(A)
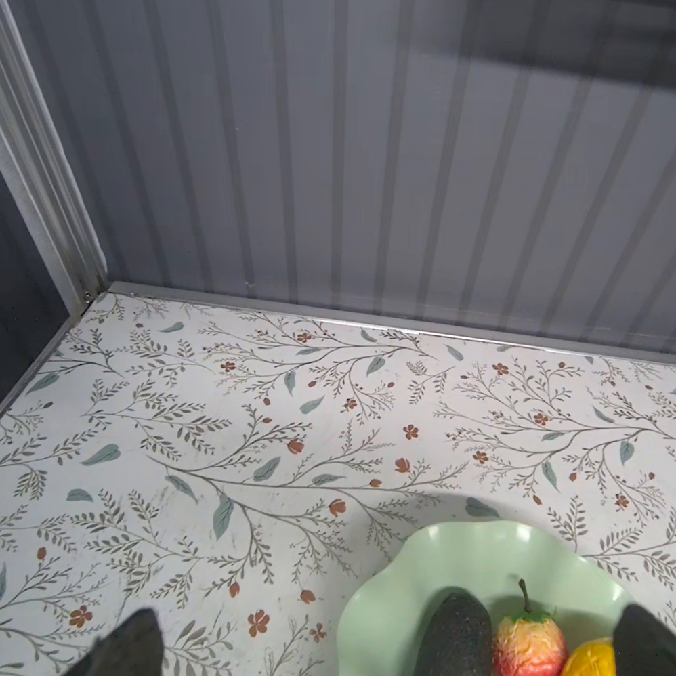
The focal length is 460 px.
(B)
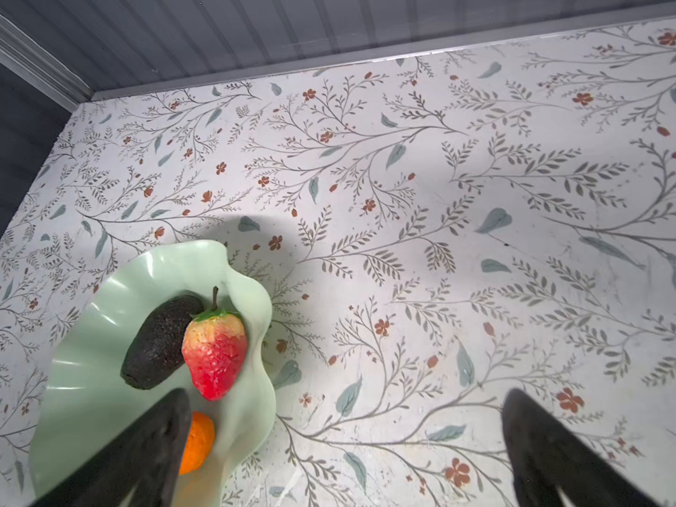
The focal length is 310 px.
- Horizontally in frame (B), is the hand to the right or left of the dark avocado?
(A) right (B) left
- (A) right
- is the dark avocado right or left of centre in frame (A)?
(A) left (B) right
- (B) right
